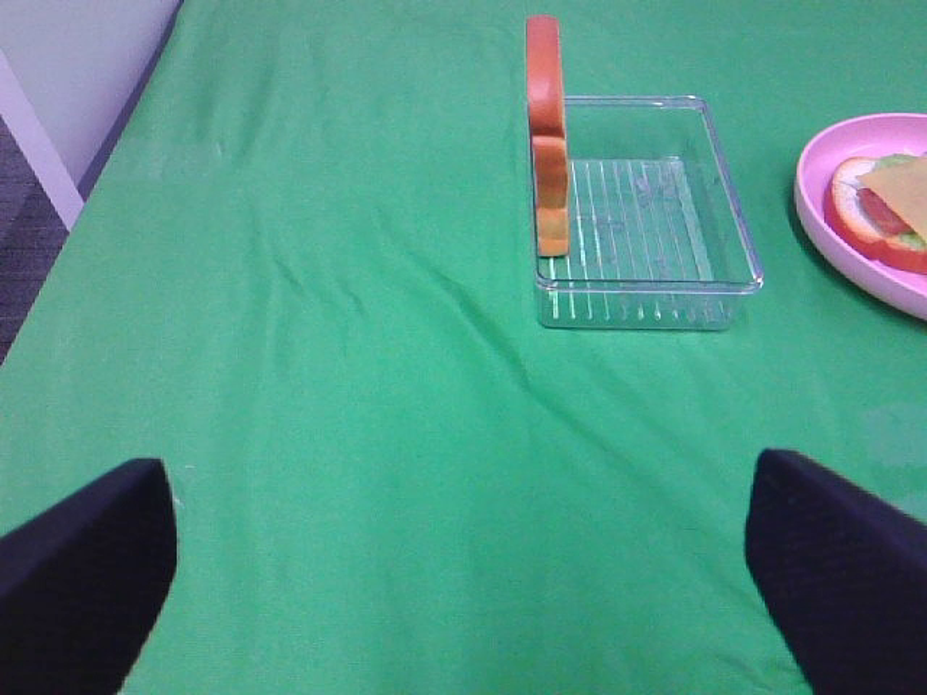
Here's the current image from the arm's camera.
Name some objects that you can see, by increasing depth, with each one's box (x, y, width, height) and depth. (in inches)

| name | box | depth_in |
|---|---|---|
| sandwich | [824, 155, 103, 119] | 19.1 |
| pink plate | [794, 113, 133, 207] | 21.9 |

